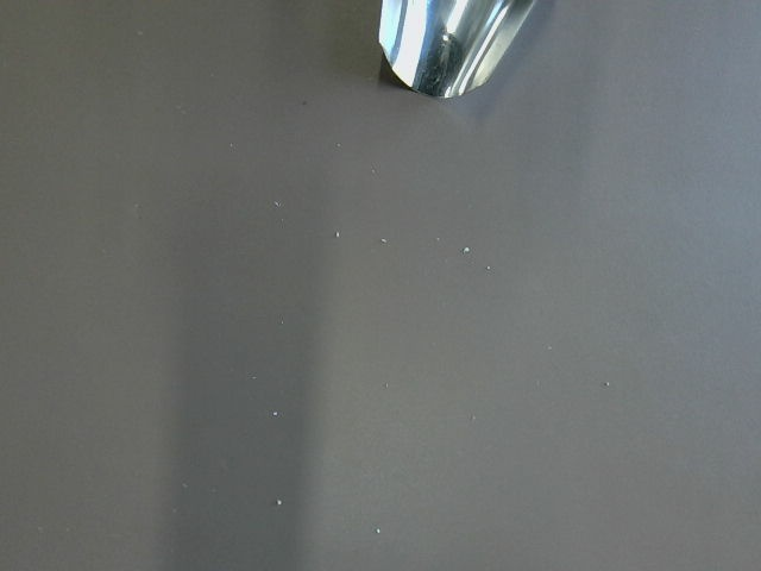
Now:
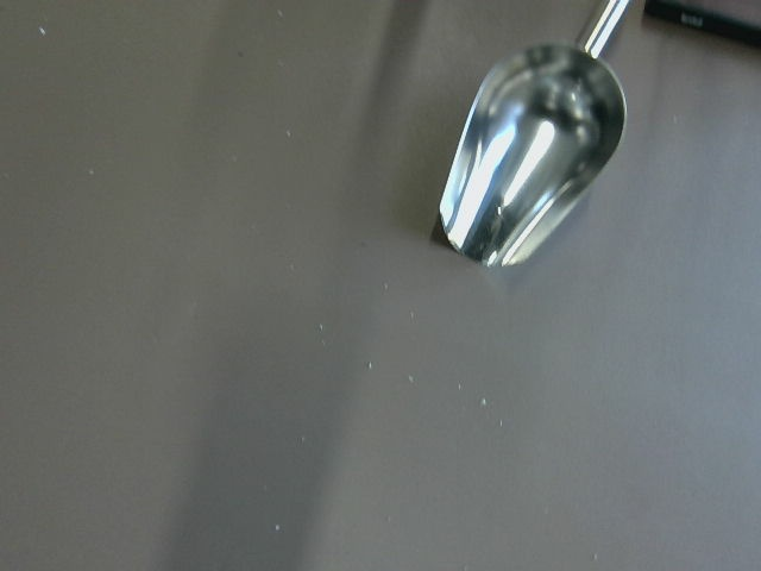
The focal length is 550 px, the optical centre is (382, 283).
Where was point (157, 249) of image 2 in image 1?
[83, 152]
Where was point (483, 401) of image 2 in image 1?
[466, 249]
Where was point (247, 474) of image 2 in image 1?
[234, 367]
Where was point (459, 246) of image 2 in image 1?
[410, 84]
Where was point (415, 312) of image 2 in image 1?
[376, 167]
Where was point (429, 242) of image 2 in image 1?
[378, 84]
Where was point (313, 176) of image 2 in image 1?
[232, 34]
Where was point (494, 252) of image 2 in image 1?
[450, 82]
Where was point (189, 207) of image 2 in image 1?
[105, 98]
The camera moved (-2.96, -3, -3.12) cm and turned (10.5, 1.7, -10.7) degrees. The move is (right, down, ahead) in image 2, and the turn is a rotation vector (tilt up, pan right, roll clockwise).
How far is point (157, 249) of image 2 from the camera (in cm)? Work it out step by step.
Same point in image 1: (83, 152)
Lens distortion: small
Corrected for the turn = (83, 152) rotated by (-10.5, -1.7, 10.7) degrees = (92, 200)
Disparity in x = 92 - 157 = -65 px
Pixels from centre = 92 - 382 = -290 px
Depth = (focal length * move right - pixels from centre * move ahead) / disparity = (550 * (-2.96) - (-290) * (-3.12)) / (-65) = (-1628 - 904.8) / (-65) = -2532.8 / (-65) = 39.0 cm
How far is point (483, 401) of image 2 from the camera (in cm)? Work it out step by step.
Same point in image 1: (466, 249)
Lens distortion: small
Corrected for the turn = (466, 249) rotated by (-10.5, -1.7, 10.7) degrees = (445, 364)
Disparity in x = 445 - 483 = -38 px
Pixels from centre = 445 - 382 = 63 px
Depth = (focal length * move right - pixels from centre * move ahead) / disparity = (550 * (-2.96) - 63 * (-3.12)) / (-38) = (-1628 - (-196.56)) / (-38) = -1431.44 / (-38) = 37.7 cm
